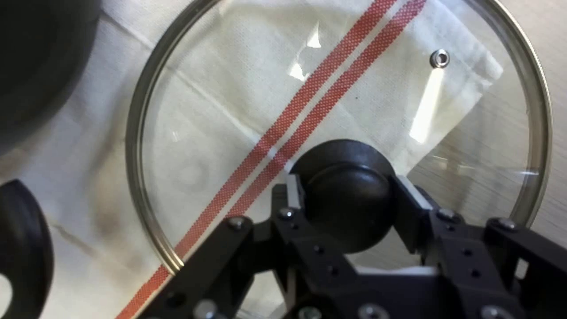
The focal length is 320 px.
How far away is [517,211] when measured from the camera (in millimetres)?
204

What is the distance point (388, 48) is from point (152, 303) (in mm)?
186

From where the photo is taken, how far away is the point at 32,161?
0.227 m

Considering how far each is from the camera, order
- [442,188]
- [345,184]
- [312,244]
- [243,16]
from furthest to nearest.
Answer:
[442,188], [243,16], [345,184], [312,244]

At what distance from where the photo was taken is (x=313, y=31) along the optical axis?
0.652 feet

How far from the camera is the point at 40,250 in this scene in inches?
5.36

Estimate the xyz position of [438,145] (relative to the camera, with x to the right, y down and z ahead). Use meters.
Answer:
(0.103, -0.010, 0.217)

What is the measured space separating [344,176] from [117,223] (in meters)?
0.182

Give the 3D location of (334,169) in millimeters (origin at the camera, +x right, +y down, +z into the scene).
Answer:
(23, 4, 151)

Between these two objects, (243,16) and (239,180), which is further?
(239,180)

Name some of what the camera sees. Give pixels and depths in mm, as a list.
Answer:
- black knob (345, 208): 149 mm
- lid (354, 119): 214 mm

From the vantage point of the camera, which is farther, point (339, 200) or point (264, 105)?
point (264, 105)

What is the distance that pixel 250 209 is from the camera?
236 millimetres

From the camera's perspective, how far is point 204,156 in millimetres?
224

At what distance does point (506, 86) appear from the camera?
0.208m

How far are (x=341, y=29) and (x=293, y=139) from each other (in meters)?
0.075

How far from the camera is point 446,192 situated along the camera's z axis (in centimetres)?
22.8

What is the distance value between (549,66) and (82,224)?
0.339 meters
